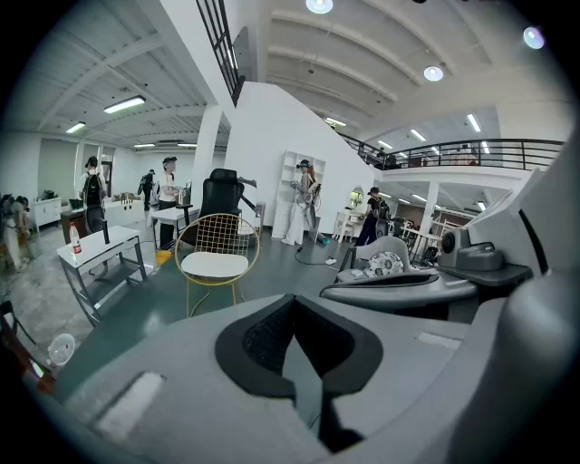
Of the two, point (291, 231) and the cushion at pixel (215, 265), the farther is point (291, 231).
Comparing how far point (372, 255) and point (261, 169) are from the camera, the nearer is point (372, 255).
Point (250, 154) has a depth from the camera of 2.73 m.
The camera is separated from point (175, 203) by 1.81 m.
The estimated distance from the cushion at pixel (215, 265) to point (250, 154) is 2.79 m.
